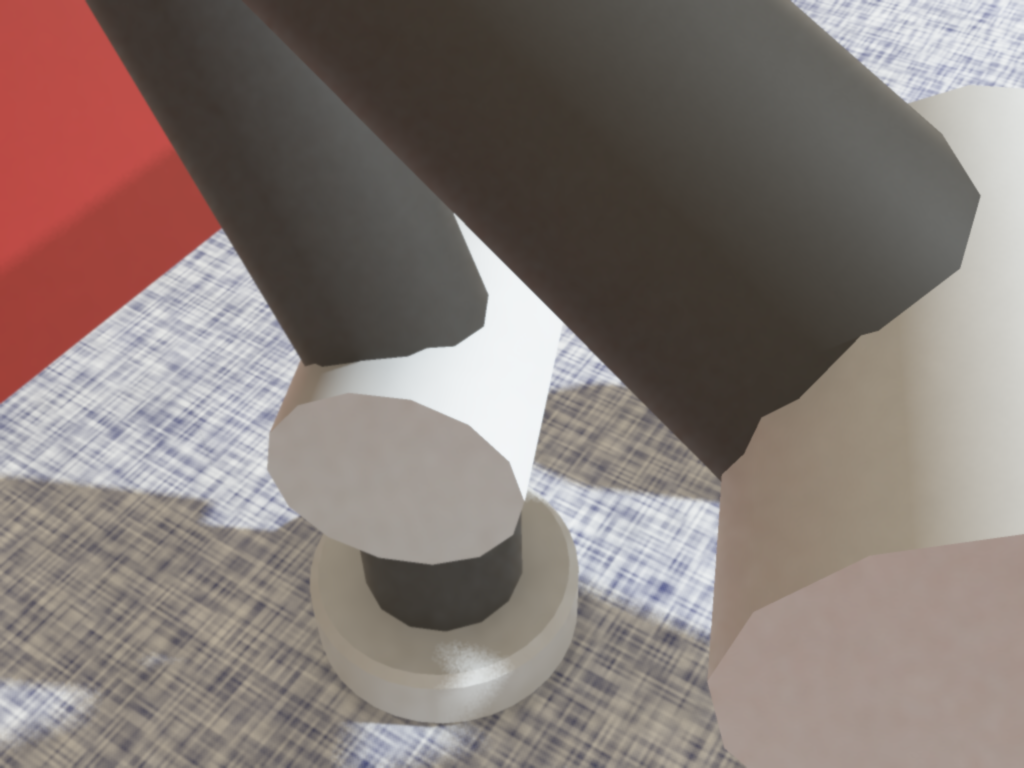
### For the spot at (566, 428) and the spot at (306, 375), whose distance to the camera is larger?
It's the spot at (566, 428).

### Compute the depth of the spot at (372, 317) in camera coordinates. In cm, please.
I'd say 35.6 centimeters.

### How far from the camera would you say the spot at (953, 714) is, in cm?
Close to 16.4 centimeters.

